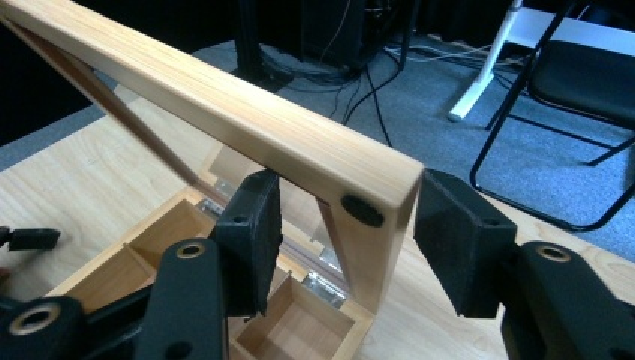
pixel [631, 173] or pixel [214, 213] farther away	Pixel [631, 173].
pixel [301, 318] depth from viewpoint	13 in.
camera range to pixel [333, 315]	11 in.
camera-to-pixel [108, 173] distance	18 in.
